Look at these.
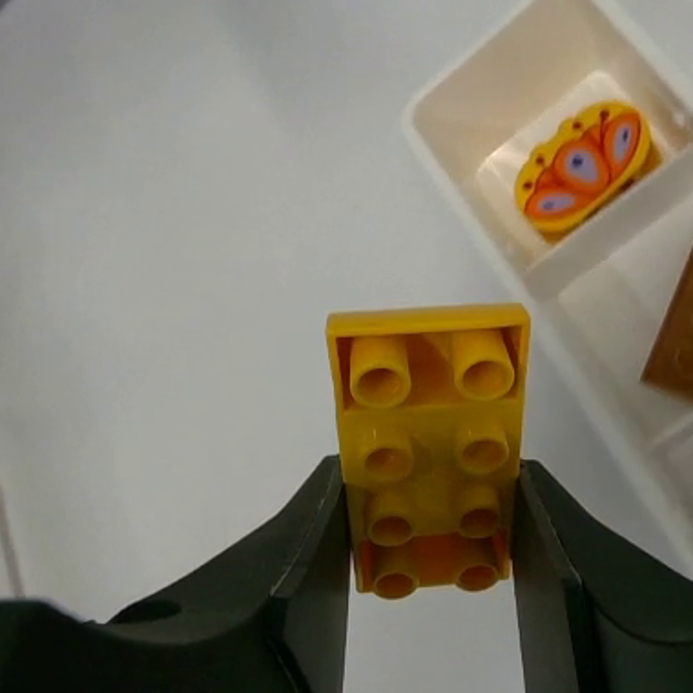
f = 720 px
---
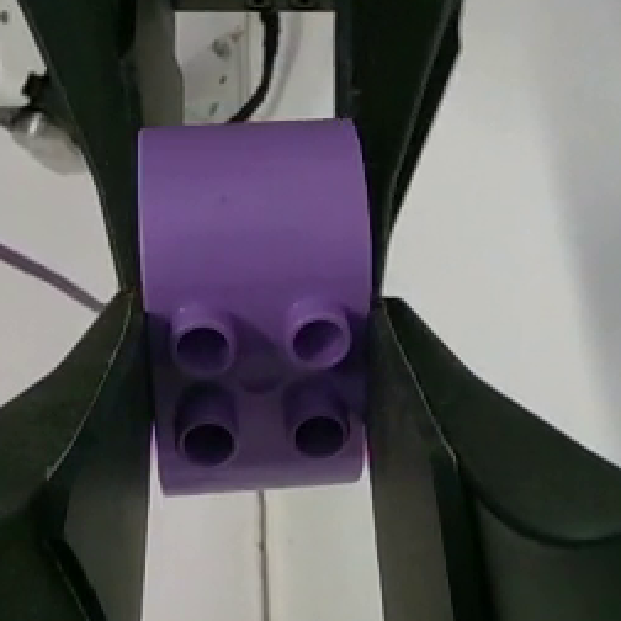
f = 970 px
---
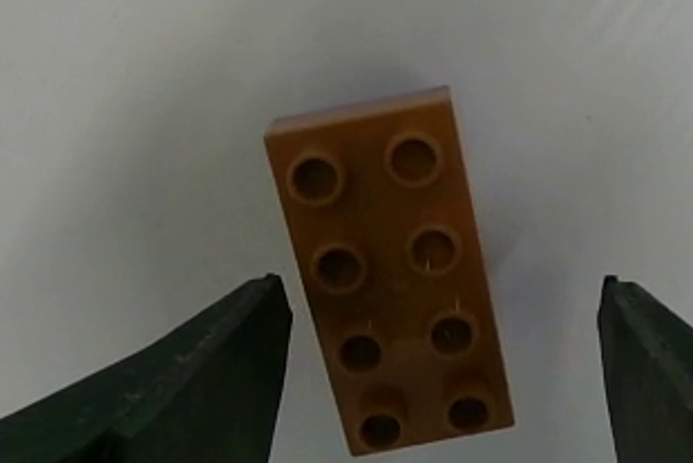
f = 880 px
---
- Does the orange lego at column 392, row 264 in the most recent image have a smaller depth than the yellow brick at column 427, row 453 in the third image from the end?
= No
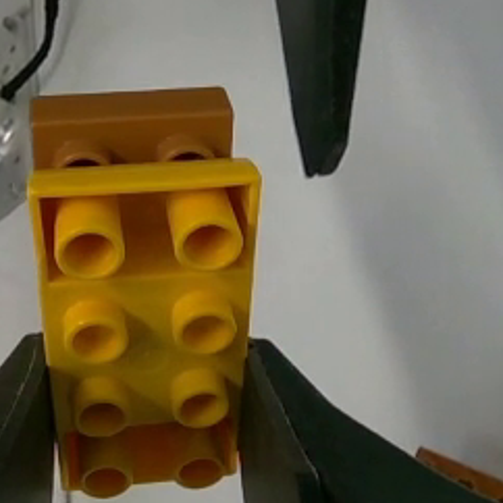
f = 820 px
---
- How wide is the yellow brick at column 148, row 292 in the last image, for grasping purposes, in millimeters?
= 31
